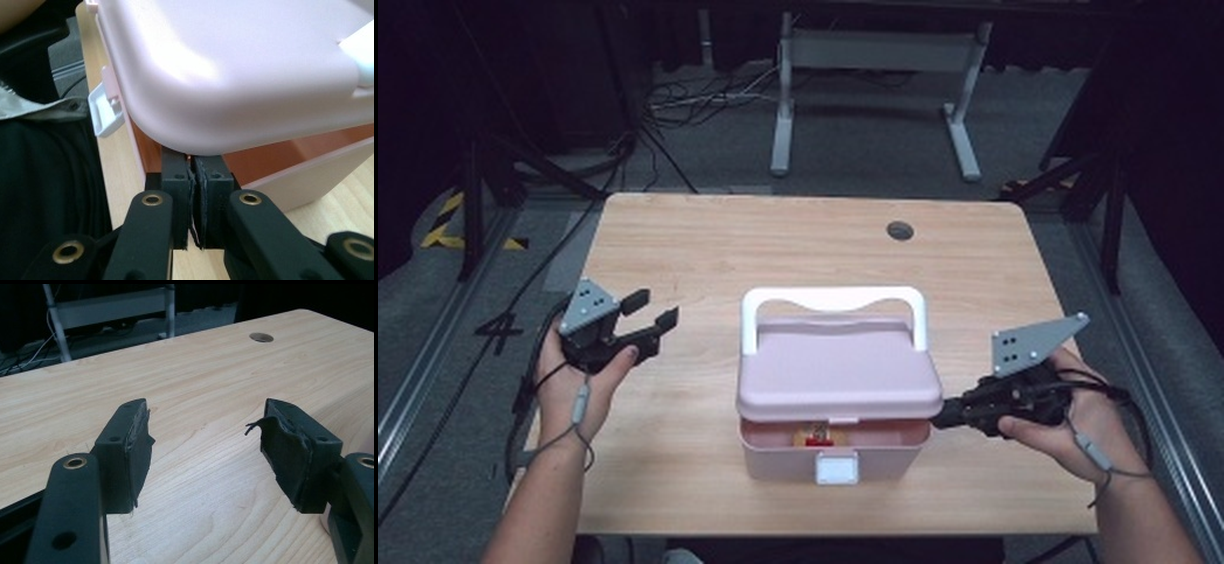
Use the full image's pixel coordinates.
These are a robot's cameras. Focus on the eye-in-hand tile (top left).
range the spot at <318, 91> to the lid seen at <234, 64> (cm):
3
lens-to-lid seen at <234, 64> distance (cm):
8
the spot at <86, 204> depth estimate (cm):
28
